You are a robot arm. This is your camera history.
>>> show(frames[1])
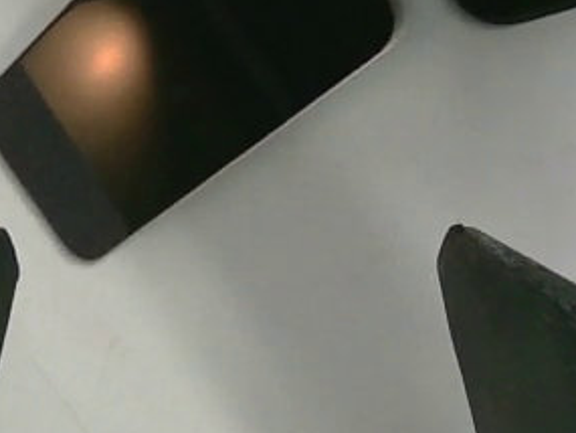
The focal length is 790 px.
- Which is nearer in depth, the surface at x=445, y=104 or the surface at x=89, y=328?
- the surface at x=445, y=104
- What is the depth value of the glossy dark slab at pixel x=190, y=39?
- 231 mm
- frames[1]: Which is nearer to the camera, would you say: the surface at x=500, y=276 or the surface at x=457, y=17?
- the surface at x=500, y=276
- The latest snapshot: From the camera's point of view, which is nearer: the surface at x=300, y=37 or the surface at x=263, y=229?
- the surface at x=300, y=37
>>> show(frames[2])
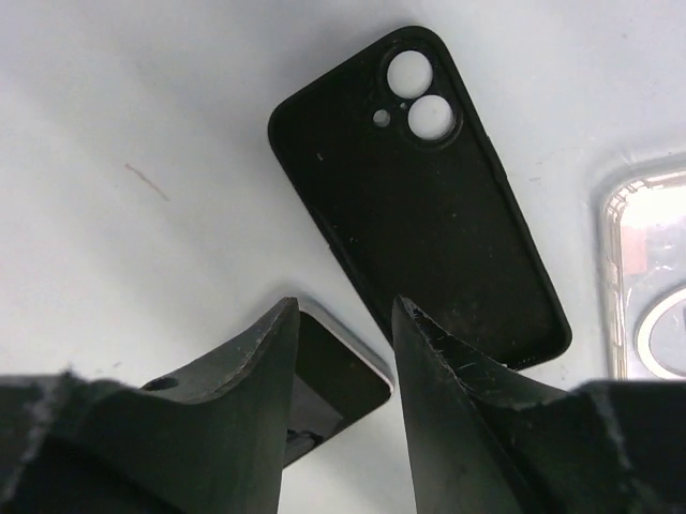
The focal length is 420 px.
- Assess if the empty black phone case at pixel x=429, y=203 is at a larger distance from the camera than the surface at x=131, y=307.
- no
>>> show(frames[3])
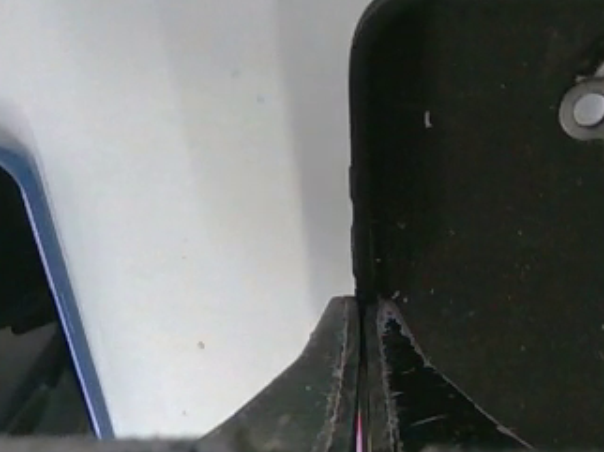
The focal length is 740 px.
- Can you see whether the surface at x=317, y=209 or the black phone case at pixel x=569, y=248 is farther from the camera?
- the surface at x=317, y=209
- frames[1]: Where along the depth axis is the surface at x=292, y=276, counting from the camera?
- 254 mm
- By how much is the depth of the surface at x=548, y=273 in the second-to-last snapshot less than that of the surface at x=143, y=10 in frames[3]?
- 31 mm
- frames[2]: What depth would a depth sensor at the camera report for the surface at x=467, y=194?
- 168 mm
